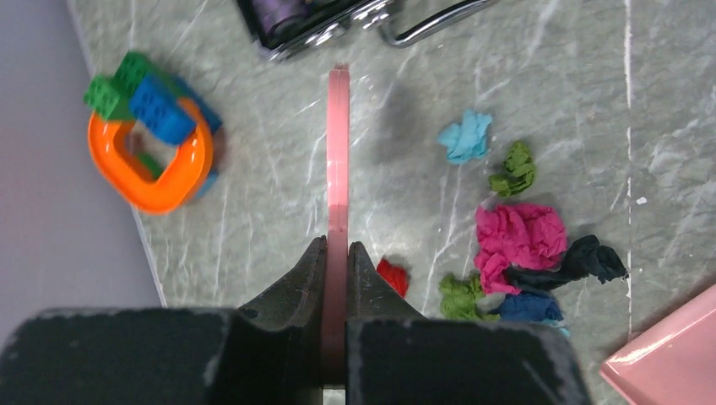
Q1. Estimate the camera's range to the point at (60, 220). Answer in a sentence.
A1. The point at (60, 220) sits about 15.0 inches away.

Q2. Do you think the point at (341, 197) or the point at (48, 208) is closer to the camera? Answer in a sentence.
A2. The point at (341, 197) is nearer.

Q3. Estimate depth: the scraper near (338, 143). Answer in a sentence.
A3. I'd estimate 6.1 inches.

Q4. Please estimate how far the point at (341, 197) lies from the scraper near (338, 143). Tell me briefly.
A4. Approximately 0.9 inches.

